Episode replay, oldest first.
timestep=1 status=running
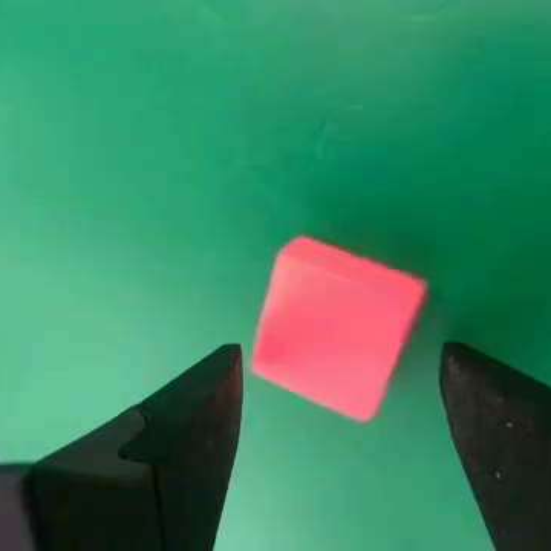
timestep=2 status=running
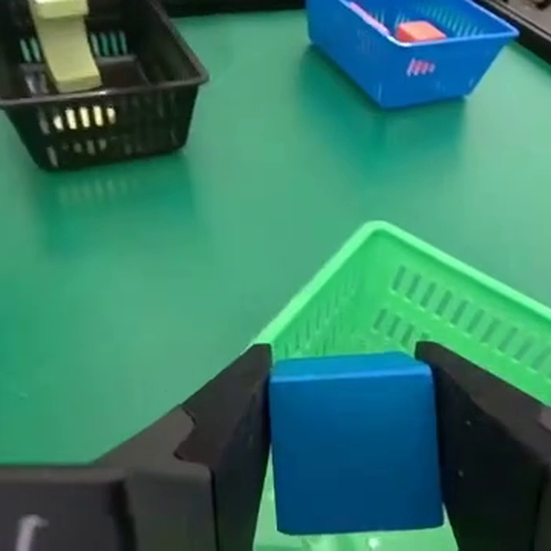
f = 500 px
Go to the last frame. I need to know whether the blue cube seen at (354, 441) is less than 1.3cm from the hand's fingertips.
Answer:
no
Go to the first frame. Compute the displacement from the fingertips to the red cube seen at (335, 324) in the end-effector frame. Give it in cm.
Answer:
left: 0.1cm, up: 1.0cm and back: 0.3cm
